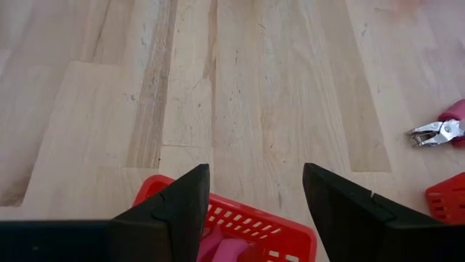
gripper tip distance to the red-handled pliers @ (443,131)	268 mm
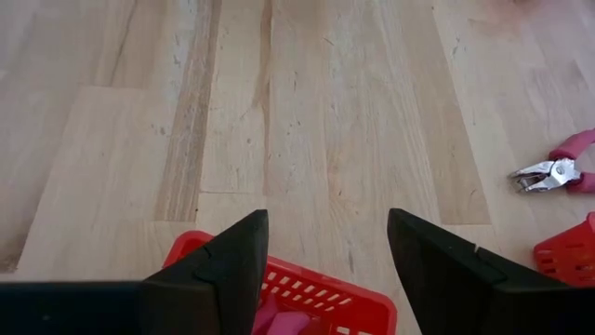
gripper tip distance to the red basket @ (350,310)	79 mm
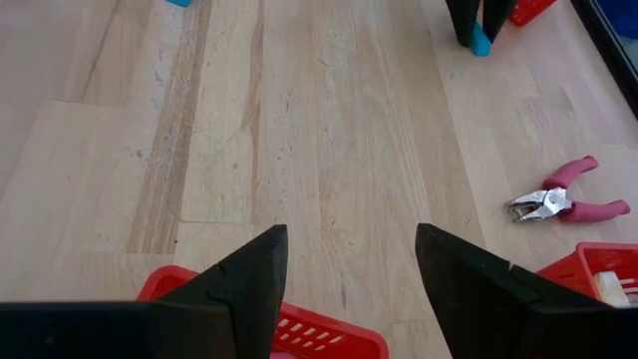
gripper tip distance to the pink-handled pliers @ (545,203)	254 mm
